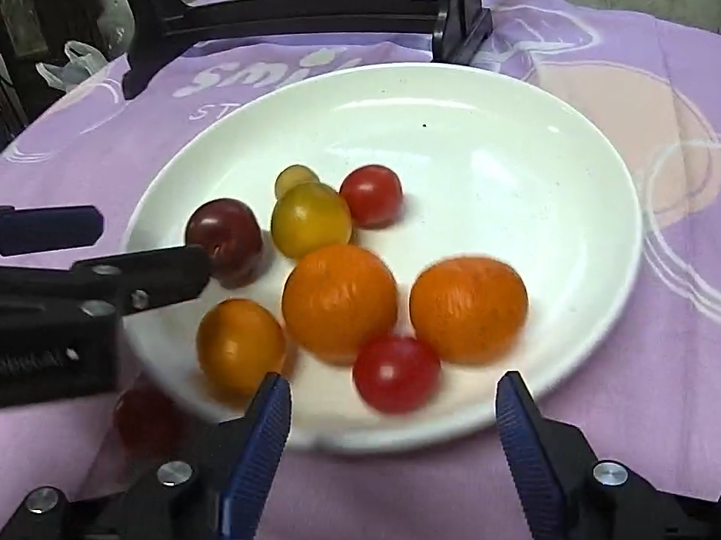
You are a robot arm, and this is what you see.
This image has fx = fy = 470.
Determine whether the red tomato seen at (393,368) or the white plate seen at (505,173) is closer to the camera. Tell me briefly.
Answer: The red tomato, it seems.
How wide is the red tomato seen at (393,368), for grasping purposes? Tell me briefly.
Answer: Probably around 2.9 centimeters.
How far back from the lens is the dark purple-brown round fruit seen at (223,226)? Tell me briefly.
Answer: Roughly 20.5 centimeters.
